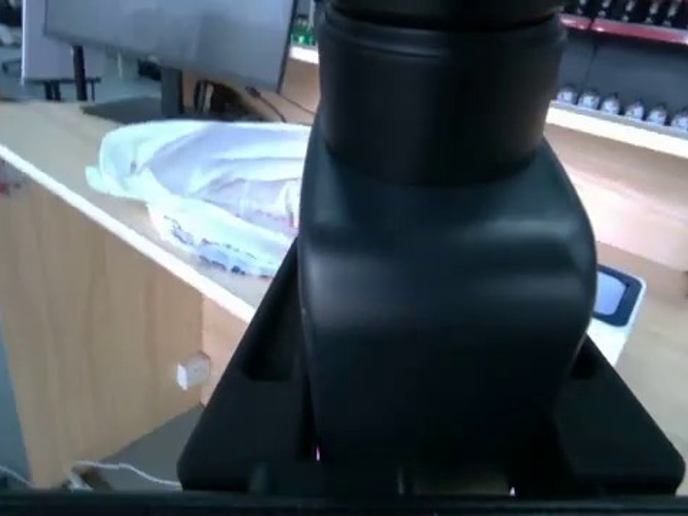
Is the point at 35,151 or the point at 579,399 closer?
the point at 579,399

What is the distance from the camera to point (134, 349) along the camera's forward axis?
4.132ft

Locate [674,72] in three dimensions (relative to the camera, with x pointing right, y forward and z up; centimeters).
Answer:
(122.6, 168.9, 69.0)

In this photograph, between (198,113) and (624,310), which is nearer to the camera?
(624,310)

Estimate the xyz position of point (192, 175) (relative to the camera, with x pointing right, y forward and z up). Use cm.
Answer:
(-19.5, 62.7, 10.7)

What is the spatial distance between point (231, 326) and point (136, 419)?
35.9 centimetres

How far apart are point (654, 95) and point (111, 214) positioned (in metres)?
1.97

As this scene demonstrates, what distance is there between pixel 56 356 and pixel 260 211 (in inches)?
32.19

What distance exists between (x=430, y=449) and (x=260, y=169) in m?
0.64

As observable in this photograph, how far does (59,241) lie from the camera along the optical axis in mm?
1022

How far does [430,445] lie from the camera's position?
7.4 cm

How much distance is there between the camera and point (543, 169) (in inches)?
2.55

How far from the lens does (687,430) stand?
1.147 ft

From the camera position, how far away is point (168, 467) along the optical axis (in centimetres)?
131.3

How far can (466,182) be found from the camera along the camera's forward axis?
0.200 ft

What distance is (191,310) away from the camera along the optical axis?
4.430ft

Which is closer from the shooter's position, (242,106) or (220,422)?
(220,422)

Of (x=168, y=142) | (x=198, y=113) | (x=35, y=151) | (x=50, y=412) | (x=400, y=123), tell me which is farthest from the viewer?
(x=50, y=412)

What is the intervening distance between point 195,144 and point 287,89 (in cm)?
42.4

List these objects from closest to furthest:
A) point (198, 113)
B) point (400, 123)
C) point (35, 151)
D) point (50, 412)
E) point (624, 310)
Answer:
1. point (400, 123)
2. point (624, 310)
3. point (35, 151)
4. point (198, 113)
5. point (50, 412)

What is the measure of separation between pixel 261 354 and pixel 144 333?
1.29 metres

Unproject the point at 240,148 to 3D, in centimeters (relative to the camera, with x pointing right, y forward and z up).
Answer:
(-14.0, 65.6, 14.9)

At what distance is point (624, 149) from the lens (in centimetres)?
63.0
